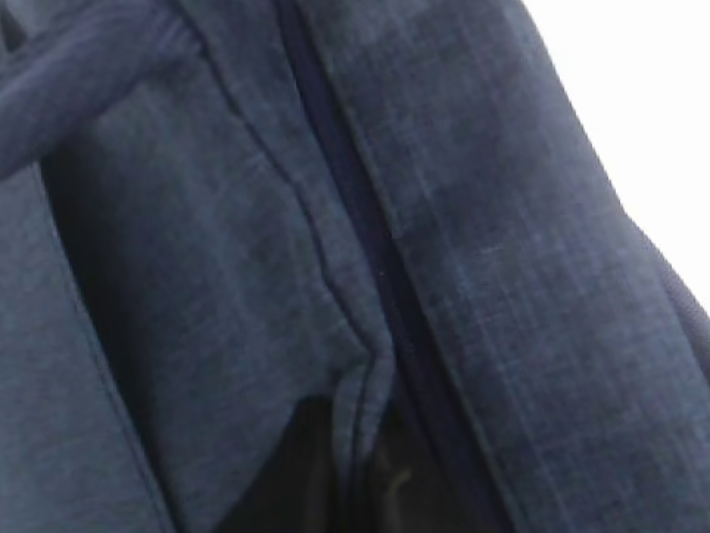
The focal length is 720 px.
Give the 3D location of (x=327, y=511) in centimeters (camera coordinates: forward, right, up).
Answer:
(8.8, -0.3, -3.0)

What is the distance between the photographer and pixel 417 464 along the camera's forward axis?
0.310 ft

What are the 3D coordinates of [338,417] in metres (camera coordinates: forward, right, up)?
(0.108, -0.003, -0.022)

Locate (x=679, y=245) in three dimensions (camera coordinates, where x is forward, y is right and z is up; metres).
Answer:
(0.366, 0.160, 0.011)

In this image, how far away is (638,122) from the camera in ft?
1.241

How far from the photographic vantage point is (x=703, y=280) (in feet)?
1.194

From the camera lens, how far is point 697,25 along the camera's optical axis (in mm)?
407

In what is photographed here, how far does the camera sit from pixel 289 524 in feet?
0.264

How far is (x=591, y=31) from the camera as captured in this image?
0.385m

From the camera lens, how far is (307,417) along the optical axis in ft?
0.355

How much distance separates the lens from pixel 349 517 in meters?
0.097

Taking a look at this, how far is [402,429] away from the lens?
0.107 metres
